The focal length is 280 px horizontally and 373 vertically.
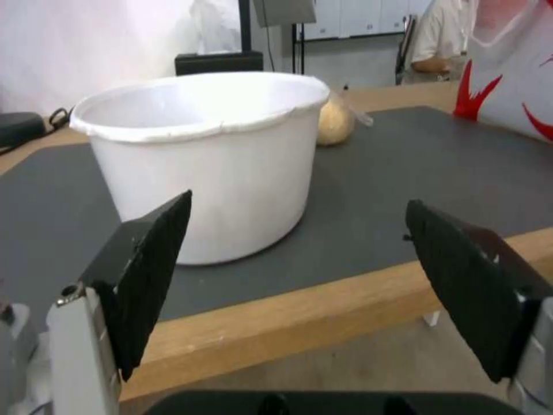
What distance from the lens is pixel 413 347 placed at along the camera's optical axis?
1.13 m

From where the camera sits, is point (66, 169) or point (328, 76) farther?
point (328, 76)

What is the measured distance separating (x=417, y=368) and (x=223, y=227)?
1.13 meters

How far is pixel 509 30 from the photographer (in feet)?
1.26

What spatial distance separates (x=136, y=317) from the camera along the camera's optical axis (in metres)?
0.08

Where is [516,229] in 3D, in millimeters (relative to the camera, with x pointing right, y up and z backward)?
(224, -14, -258)

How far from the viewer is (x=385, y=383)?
102.8 cm

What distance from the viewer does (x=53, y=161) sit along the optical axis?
43.0cm

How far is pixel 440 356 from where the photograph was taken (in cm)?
110.3

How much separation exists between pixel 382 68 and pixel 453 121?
336.9 centimetres

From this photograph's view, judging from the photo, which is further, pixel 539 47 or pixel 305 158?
pixel 539 47

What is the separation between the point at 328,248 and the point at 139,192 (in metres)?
0.15

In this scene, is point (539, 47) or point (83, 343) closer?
point (83, 343)

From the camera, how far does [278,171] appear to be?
21.1 centimetres

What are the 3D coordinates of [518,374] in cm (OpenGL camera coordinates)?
(6.6, -3.4, -7.5)

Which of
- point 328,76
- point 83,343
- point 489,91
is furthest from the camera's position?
point 328,76

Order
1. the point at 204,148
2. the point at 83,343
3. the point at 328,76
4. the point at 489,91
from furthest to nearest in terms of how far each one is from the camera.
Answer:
1. the point at 328,76
2. the point at 489,91
3. the point at 204,148
4. the point at 83,343

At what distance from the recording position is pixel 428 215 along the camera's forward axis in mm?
109

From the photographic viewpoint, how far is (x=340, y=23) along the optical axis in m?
3.00

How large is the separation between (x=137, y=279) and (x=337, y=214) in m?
0.23

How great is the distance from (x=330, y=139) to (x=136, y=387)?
0.35m

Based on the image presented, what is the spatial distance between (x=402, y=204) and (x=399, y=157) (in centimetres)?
12.5

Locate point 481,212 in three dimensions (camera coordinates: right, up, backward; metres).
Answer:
(0.209, -0.003, -0.281)
